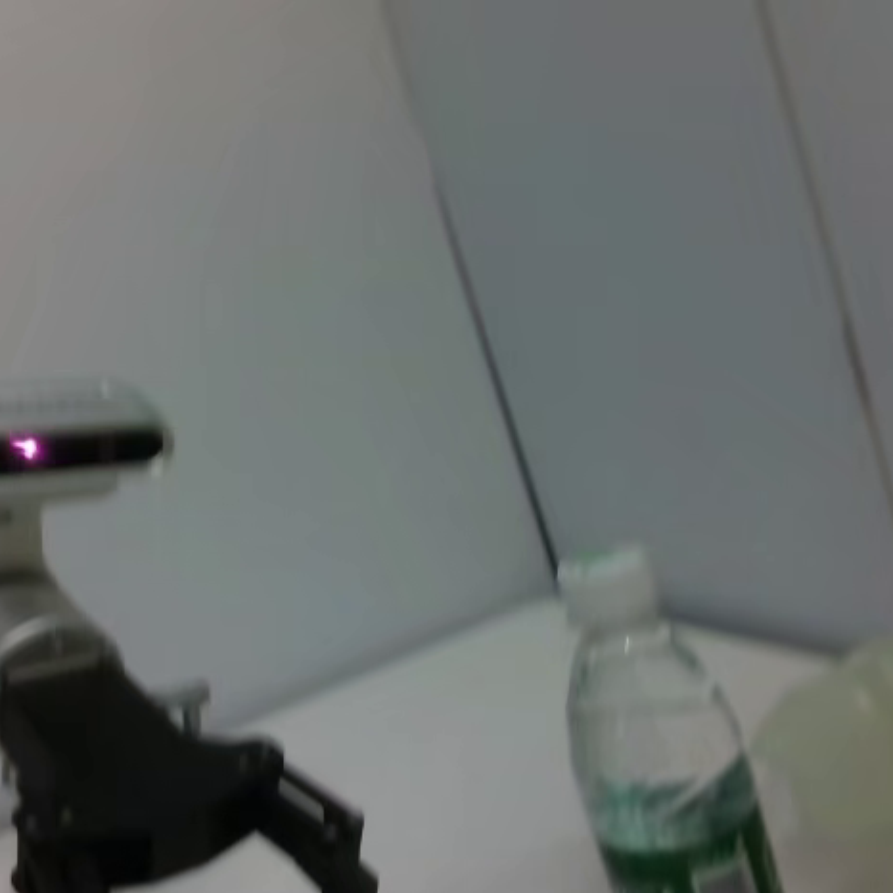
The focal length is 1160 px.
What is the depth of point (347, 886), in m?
0.378
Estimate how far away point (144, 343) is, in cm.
86.2
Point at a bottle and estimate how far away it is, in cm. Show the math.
Position in the image: (669, 786)
Edge pixels: (574, 770), (736, 724)
Size in the image = sqrt((736 - 574)**2 + (770 - 724)**2) = 168 px
Actual size ~ 5.8 cm
Depth = focal length * actual size / size in the image = 1160 * 5.8 / 168 = 40.0 cm
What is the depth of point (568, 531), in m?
0.963
